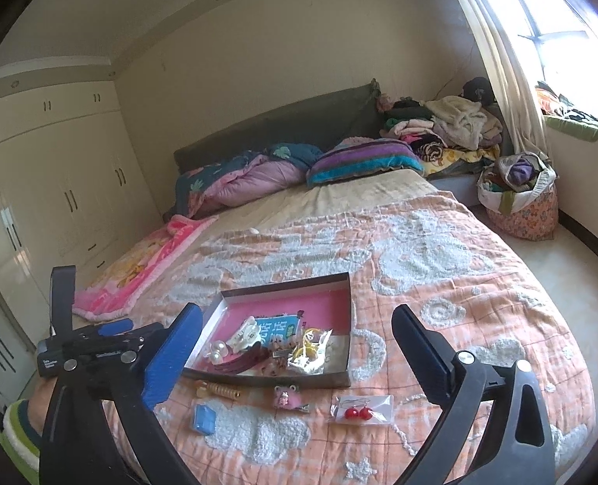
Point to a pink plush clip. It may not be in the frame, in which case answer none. (x=286, y=396)
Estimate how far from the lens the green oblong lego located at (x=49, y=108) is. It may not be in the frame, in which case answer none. none
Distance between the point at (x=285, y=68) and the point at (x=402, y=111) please 122.7 cm
